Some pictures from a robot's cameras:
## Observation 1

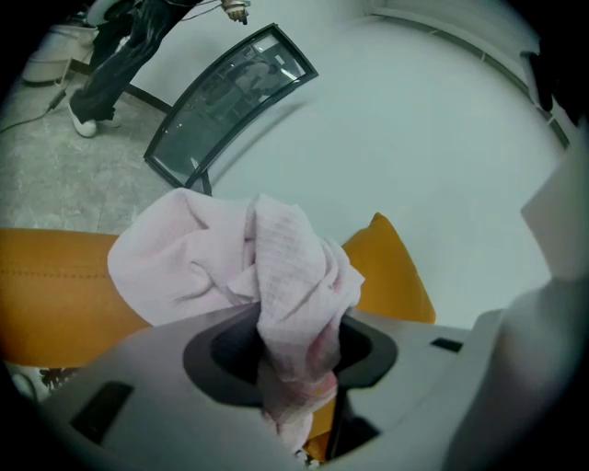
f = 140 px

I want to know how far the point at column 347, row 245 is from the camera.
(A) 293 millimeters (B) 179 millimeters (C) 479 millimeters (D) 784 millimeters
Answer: A
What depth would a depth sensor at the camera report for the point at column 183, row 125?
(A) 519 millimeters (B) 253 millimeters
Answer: A
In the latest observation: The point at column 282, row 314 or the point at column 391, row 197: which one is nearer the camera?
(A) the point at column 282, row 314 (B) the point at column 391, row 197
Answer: A
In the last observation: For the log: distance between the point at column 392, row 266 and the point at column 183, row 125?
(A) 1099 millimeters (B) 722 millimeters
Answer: A
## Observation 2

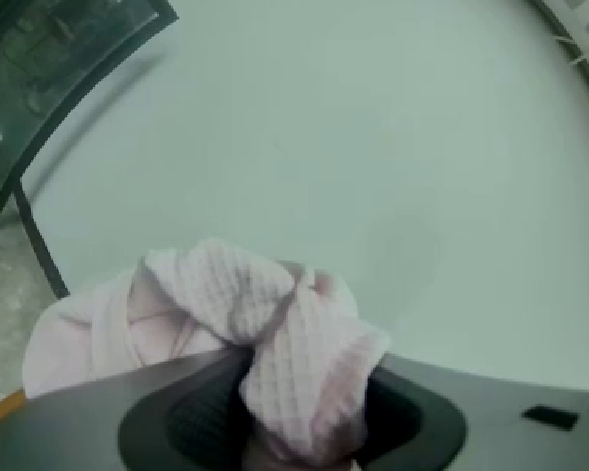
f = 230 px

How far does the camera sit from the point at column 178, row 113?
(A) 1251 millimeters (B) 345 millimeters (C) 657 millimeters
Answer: C
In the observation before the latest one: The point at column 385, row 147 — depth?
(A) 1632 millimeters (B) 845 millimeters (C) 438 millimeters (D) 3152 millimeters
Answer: C
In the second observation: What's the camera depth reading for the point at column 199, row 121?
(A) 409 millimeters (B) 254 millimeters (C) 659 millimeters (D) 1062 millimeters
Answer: C
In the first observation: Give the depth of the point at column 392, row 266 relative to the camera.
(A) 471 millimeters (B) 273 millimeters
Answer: B
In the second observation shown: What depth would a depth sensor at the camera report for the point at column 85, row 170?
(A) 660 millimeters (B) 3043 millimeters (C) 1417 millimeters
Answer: A
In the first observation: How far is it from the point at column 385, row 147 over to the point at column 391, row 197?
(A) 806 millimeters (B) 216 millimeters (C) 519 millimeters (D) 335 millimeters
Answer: B
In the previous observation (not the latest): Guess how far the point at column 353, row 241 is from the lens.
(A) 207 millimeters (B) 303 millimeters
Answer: B
